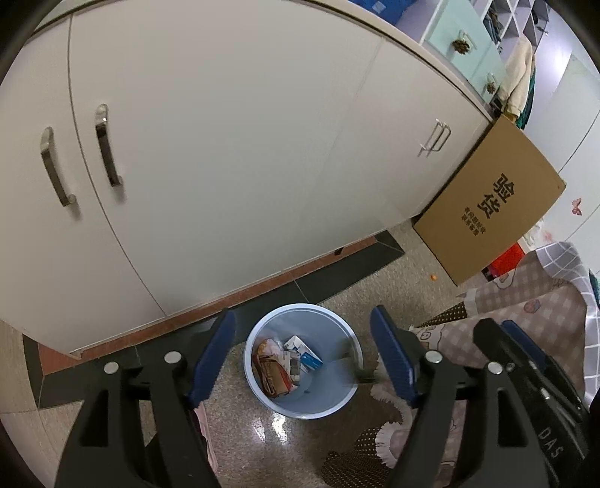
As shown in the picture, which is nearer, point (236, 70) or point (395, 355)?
point (395, 355)

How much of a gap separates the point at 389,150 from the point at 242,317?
24.64 inches

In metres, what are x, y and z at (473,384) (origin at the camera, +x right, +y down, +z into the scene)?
(0.060, 0.047, 0.054)

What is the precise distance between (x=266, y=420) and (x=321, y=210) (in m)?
0.60

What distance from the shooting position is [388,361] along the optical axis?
86 mm

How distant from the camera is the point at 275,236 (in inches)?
20.67

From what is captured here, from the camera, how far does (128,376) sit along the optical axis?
60 mm

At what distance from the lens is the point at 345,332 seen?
481 millimetres

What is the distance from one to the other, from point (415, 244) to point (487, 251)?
404 mm

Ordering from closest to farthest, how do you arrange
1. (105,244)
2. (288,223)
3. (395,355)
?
(395,355) → (105,244) → (288,223)

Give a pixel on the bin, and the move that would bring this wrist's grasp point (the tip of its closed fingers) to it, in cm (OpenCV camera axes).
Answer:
(303, 360), offset (0.5, 27.5, 47.0)

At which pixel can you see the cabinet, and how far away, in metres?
(225, 149), 0.266 metres

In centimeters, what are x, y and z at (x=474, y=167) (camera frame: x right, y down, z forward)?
(80.1, -38.7, 78.9)

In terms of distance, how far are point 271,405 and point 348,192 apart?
0.49 metres

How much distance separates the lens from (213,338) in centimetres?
8.8

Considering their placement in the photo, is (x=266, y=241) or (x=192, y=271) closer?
(x=192, y=271)

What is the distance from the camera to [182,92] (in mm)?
169

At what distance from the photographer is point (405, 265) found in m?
1.01

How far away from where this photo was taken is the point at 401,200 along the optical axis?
0.81m
